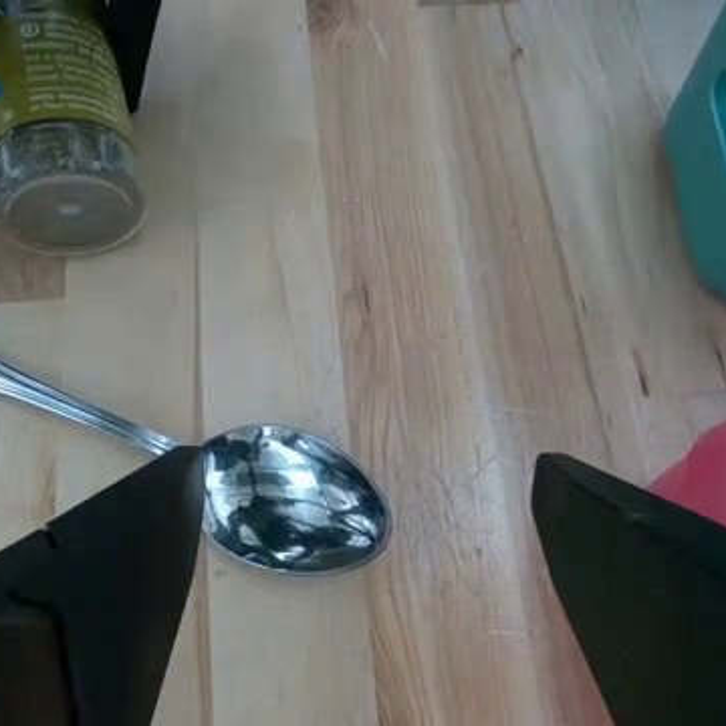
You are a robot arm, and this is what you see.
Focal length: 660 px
**Question:** So how far away from us is the silver spoon at 287,501 in this picture? Use cm. No need to be exact. Return JSON.
**Answer:** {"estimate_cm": 17}

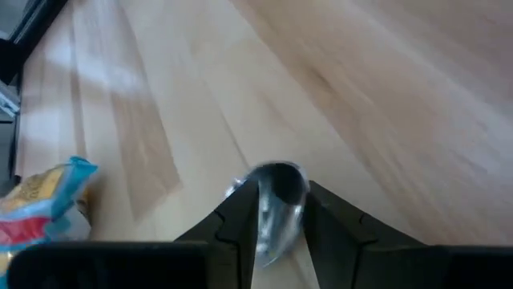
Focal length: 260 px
**Question:** So how far away from us is the spoon at 275,204 in this picture? Use cm. No need to be exact. Return JSON.
**Answer:** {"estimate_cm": 11}

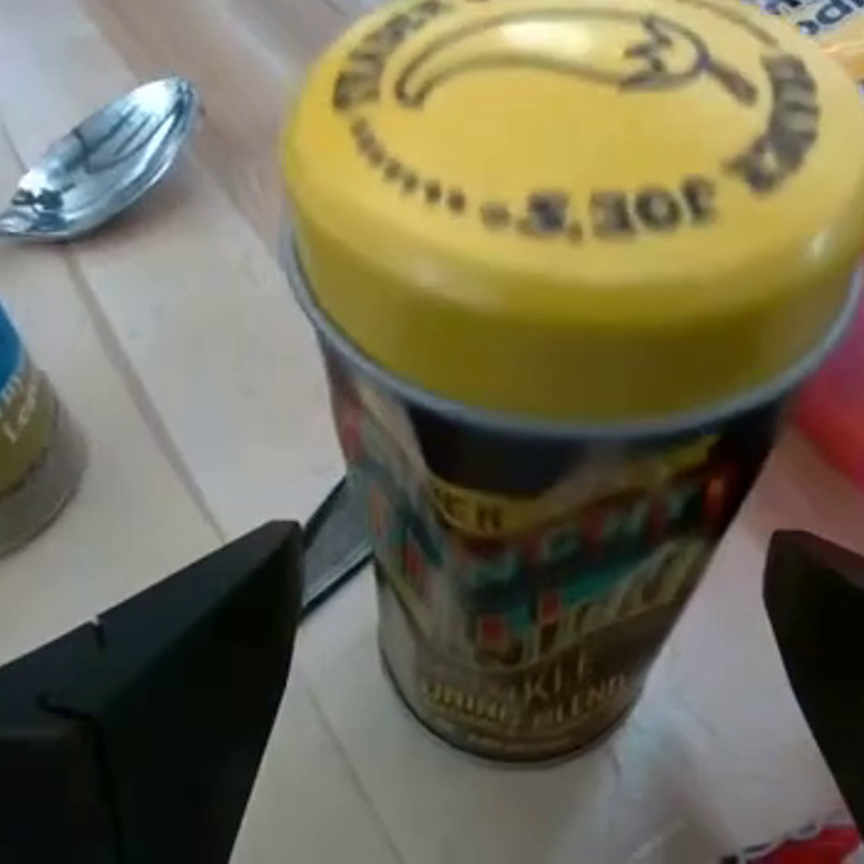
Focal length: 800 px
**Question:** So how far away from us is the yellow-lidded seasoning can at 573,346 in this picture? Use cm. No need to be exact. Return JSON.
**Answer:** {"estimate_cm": 5}

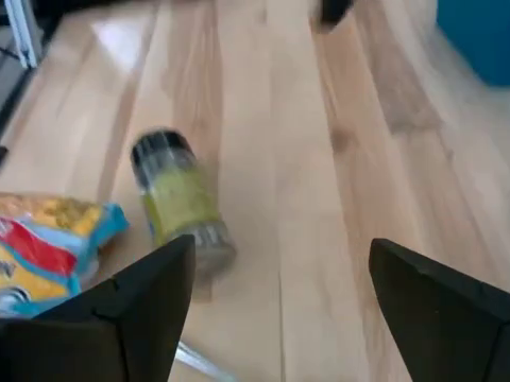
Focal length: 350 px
**Question:** So how far away from us is the jar at 175,200 in this picture? Use cm. No need to be exact. Return JSON.
**Answer:** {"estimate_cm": 21}

